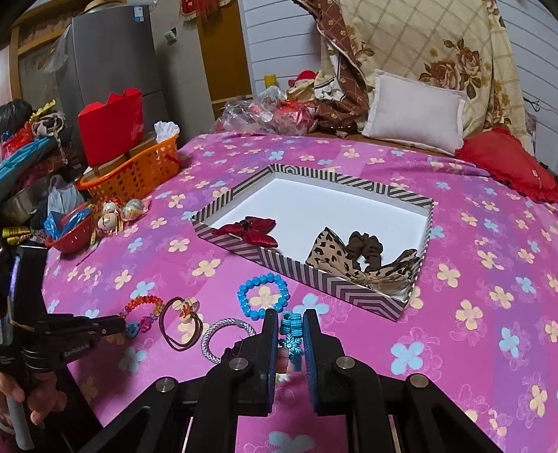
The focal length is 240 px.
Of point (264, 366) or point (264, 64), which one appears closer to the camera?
point (264, 366)

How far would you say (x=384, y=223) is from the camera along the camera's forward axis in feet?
1.150

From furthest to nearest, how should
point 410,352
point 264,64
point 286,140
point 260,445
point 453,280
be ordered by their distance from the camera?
point 264,64 → point 286,140 → point 453,280 → point 410,352 → point 260,445

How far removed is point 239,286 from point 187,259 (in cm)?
10.9

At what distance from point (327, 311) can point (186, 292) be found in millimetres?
182

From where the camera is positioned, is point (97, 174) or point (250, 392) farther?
point (97, 174)

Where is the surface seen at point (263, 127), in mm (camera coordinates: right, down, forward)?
(-69, -431, 974)

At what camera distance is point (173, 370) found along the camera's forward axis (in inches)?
7.89

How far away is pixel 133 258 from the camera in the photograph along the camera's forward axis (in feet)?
1.210

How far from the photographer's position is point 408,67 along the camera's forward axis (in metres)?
0.772

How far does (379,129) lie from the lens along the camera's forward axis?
829 millimetres

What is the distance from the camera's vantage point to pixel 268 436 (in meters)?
0.142

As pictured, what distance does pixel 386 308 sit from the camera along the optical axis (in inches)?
8.33

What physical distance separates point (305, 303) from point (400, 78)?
3.515 feet

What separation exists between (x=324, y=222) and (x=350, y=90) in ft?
2.605

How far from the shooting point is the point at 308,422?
149mm

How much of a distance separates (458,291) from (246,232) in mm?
282

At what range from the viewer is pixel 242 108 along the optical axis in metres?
0.985

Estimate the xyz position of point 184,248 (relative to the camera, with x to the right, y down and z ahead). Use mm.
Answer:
(-155, 33, 368)

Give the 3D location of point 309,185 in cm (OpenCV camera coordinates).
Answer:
(6.1, -8.3, 47.4)

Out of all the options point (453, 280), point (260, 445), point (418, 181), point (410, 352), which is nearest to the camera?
point (260, 445)

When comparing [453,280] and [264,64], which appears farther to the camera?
[264,64]

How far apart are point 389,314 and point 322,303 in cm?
7.5
